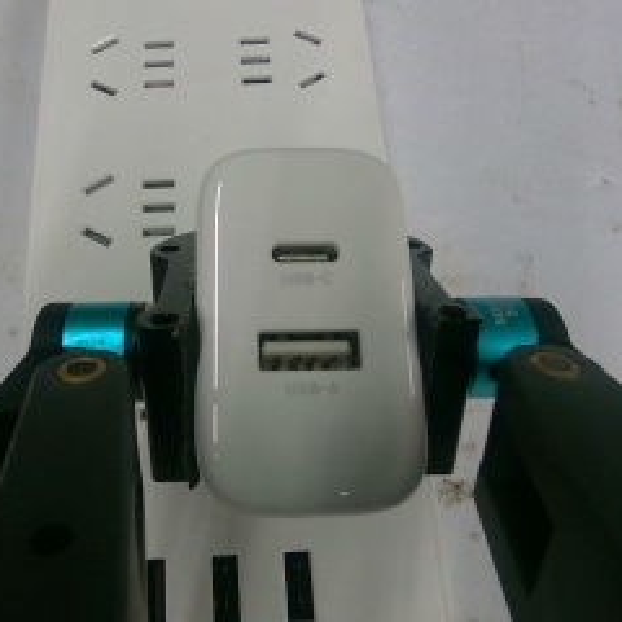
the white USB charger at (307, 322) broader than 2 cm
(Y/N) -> Y
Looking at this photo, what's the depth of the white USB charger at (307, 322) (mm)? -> 84 mm
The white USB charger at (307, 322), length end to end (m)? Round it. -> 0.06 m
